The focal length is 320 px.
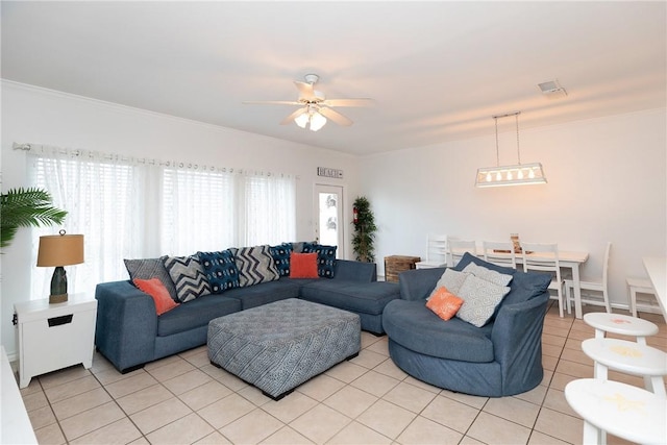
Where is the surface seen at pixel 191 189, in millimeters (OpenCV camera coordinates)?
(-1900, -445, 4219)

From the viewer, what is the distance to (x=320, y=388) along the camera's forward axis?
2541 millimetres

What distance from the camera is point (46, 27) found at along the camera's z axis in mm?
2148

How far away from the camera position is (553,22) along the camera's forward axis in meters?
2.16

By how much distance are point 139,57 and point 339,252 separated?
480 centimetres

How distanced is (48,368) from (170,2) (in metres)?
3.01

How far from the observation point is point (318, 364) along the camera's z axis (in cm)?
263

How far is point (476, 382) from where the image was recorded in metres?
2.37

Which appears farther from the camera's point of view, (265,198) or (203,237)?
(265,198)

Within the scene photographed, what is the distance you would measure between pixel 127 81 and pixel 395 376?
365cm

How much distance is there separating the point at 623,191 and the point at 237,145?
547 cm

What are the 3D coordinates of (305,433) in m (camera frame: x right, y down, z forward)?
(-0.18, 1.34, 2.01)

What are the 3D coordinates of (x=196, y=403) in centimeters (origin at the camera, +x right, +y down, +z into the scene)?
(-102, 135, 235)

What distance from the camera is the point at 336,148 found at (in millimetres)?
6176

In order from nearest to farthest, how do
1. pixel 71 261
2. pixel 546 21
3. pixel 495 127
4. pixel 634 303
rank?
pixel 546 21
pixel 71 261
pixel 634 303
pixel 495 127

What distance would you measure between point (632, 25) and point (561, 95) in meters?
1.34

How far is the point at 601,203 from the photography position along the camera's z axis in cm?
443

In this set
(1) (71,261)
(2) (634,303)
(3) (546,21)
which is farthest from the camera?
(2) (634,303)

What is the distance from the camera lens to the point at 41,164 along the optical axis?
3.14 m

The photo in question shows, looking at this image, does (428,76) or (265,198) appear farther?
(265,198)

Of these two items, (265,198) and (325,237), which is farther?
(325,237)

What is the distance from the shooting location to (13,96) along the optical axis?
9.87ft

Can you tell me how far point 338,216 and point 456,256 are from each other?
2.55 meters
